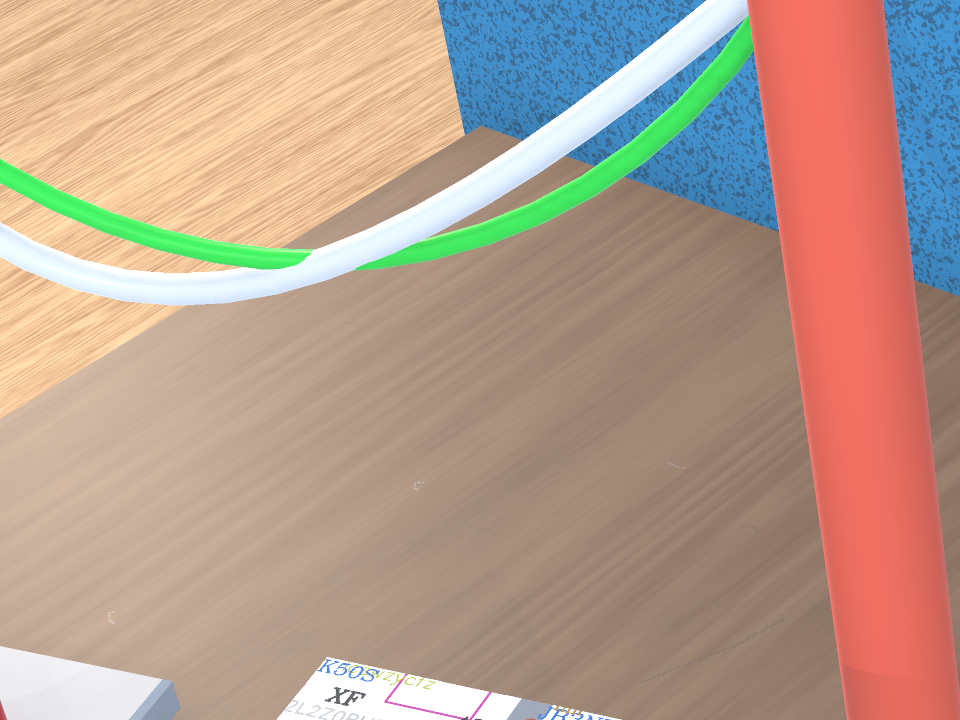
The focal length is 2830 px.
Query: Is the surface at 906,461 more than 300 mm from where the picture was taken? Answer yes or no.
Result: Yes
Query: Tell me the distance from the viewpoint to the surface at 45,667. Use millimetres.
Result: 892 mm
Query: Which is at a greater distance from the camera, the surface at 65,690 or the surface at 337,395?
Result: The surface at 337,395
